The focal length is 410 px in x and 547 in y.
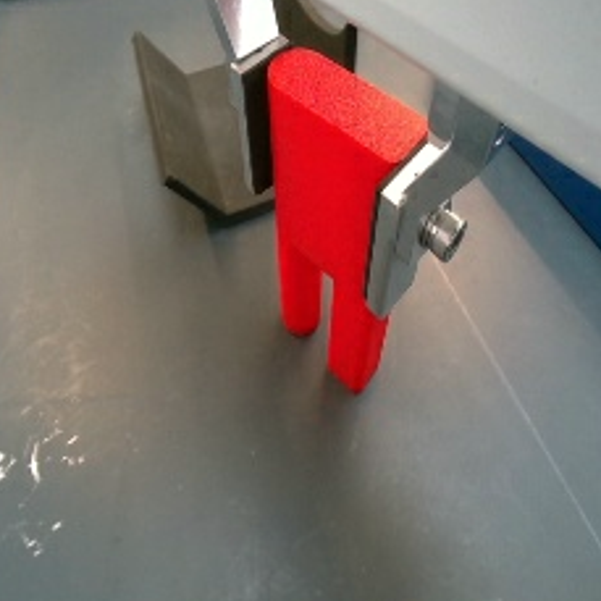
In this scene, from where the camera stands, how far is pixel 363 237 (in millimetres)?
134

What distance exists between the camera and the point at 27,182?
10.35 inches

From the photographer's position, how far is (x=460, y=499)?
0.547ft

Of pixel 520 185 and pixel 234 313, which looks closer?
pixel 234 313

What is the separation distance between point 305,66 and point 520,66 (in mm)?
81

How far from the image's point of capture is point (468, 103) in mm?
89

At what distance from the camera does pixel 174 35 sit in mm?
343

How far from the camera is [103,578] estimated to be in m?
0.16

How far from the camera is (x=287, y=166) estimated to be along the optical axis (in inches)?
5.63

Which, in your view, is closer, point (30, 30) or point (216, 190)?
point (216, 190)

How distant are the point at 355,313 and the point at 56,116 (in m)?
0.26

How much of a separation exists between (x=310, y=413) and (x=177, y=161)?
0.12 metres

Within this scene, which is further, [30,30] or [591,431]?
[30,30]

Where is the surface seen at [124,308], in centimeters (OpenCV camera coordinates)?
(-9.2, 0.3, 21.5)

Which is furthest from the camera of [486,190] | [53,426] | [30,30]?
[30,30]

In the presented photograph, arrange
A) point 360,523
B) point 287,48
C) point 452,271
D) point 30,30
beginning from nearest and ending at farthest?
point 287,48 < point 360,523 < point 452,271 < point 30,30

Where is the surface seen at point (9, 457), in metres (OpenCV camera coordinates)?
(-0.129, 0.052, 0.180)

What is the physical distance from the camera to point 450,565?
0.510 feet

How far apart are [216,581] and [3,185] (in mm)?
235

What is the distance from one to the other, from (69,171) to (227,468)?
7.50 inches

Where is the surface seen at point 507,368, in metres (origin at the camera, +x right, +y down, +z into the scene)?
(0.099, 0.024, 0.193)

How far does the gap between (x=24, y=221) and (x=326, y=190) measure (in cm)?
20.8

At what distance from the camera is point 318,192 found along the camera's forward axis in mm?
138
